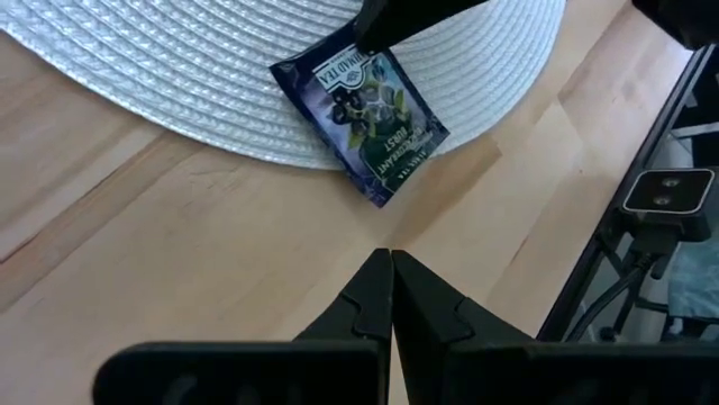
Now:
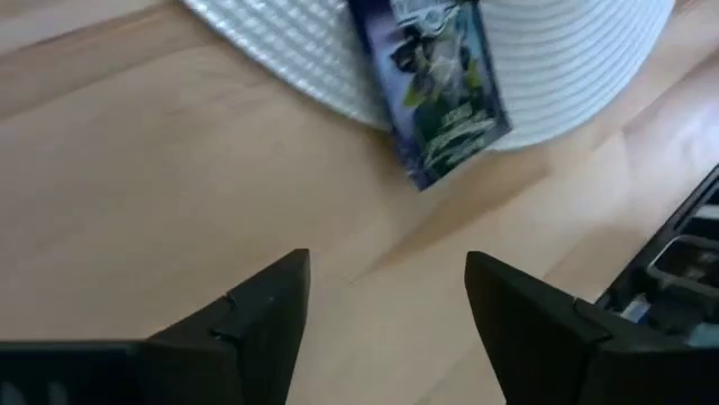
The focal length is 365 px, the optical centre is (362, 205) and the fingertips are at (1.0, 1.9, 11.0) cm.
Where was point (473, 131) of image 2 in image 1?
[414, 146]
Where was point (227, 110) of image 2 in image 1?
[222, 193]
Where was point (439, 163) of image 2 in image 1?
[391, 180]
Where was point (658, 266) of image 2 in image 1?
[630, 205]
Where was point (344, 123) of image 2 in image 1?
[308, 173]
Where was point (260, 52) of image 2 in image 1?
[232, 145]
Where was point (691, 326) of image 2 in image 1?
[671, 247]
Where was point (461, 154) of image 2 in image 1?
[409, 168]
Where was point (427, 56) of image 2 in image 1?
[356, 107]
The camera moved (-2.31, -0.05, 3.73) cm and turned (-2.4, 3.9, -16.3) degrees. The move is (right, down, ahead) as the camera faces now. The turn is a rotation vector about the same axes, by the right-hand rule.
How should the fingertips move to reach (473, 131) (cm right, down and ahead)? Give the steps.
In image 1: (414, 146)
Lens distortion: small
With the camera's turn undone = (414, 146) rotated by (2.4, -3.9, 16.3) degrees = (406, 144)
Disparity in x = 406 - 473 = -67 px
Pixels from centre = 406 - 362 = 44 px
Depth = (focal length · move right - pixels from centre · move ahead) / disparity = (365 · (-2.31) - 44 · 3.73) / (-67) = (-843.15 - 164.12) / (-67) = -1007.27 / (-67) = 15.0 cm
Right of the camera = (x - centre x) · depth / focal length = (473 - 362) · 15.0 / 365 = 4.6 cm
Down from the camera = (y - centre y) · depth / focal length = (131 - 205) · 15.0 / 365 = -3.0 cm
Offset = (right, down, depth) - fingertips = (4.6, -3.0, 15.0) - (1.0, 1.9, 11.0) = (3.6, -4.9, 4.0) cm
Would the fingertips close on that exact spot? no
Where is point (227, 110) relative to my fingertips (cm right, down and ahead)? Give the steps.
In image 1: (222, 193)
Lens distortion: small
With the camera's turn undone = (222, 193) rotated by (2.4, -3.9, 16.3) degrees = (204, 134)
Disparity in y = 134 - 110 = 24 px
Pixels from centre = 134 - 205 = -71 px
Depth = (focal length · move down - pixels from centre · move ahead) / disparity = (365 · (-0.05) - (-71) · 3.73) / 24 = (-18.25 - (-264.83)) / 24 = 246.58 / 24 = 10.3 cm
Right of the camera = (x - centre x) · depth / focal length = (227 - 362) · 10.3 / 365 = -3.8 cm
Down from the camera = (y - centre y) · depth / focal length = (110 - 205) · 10.3 / 365 = -2.7 cm
Offset = (right, down, depth) - fingertips = (-3.8, -2.7, 10.3) - (1.0, 1.9, 11.0) = (-4.8, -4.6, -0.7) cm
Would the fingertips close on that exact spot? no
